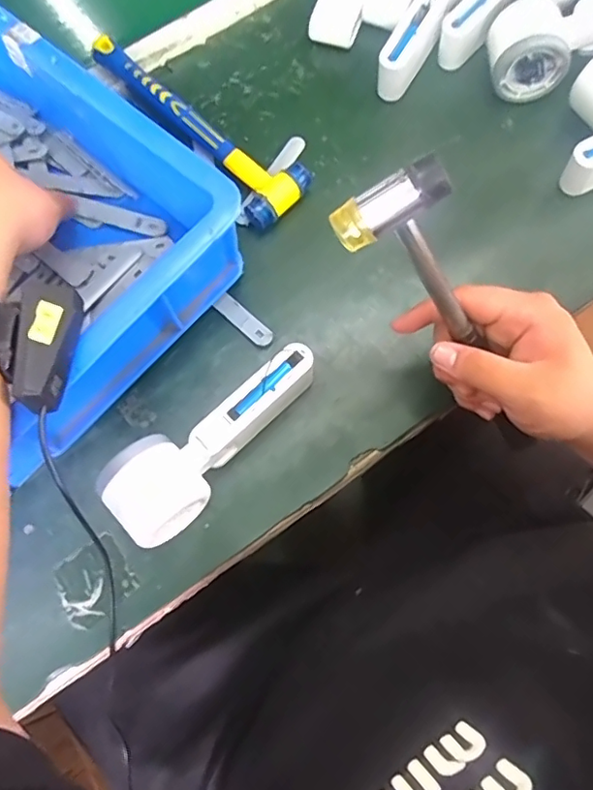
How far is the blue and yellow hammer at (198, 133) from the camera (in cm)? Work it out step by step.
Opposite edges: (92, 55), (305, 194)
Physical size parallel to the image plane ~ 22.0 cm
Size in pixels = sqrt((305 - 92)**2 + (194 - 55)**2) = 254 px
Focal length ~ 560 px
Depth = focal length * physical size / size in pixels = 560 * 22.0 / 254 = 48.5 cm
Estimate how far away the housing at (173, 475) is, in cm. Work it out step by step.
Opposite edges: (113, 516), (313, 354)
Physical size parallel to the image plane ~ 17.9 cm
Size in pixels = sqrt((313 - 113)**2 + (516 - 354)**2) = 257 px
Depth = focal length * physical size / size in pixels = 560 * 17.9 / 257 = 39.0 cm
